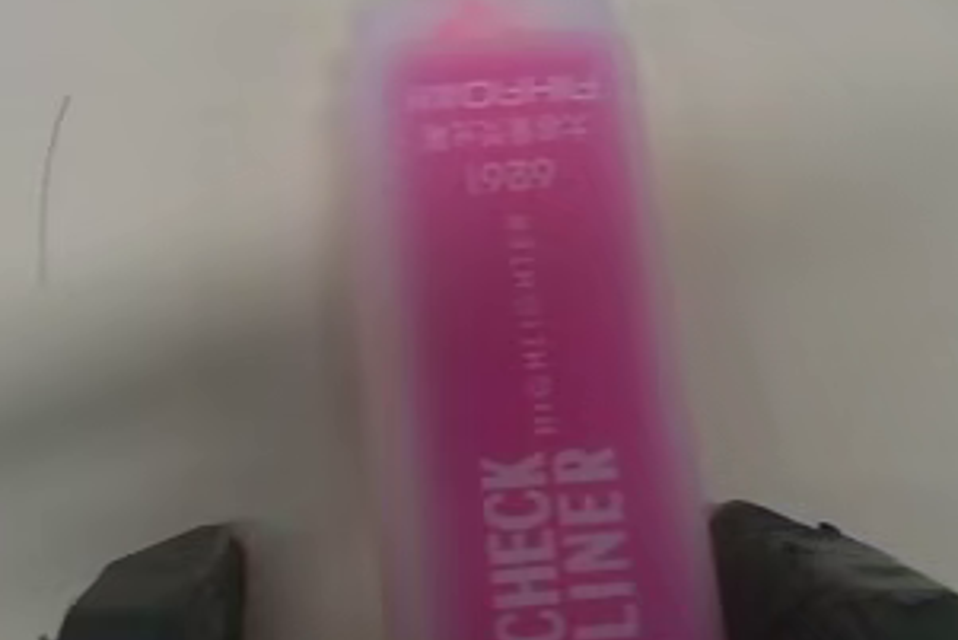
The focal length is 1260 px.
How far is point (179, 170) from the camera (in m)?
0.113
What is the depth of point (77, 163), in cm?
11.4
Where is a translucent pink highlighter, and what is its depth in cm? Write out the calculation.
Pixel: (545, 616)
Edge pixels: (394, 626), (714, 592)
Size in pixels = √((714 − 394)² + (626 − 592)²) = 322 px
Real size ≈ 2.2 cm
Depth = focal length × real size / size in pixels = 1260 × 2.2 / 322 = 8.6 cm
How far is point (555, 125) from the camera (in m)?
0.098
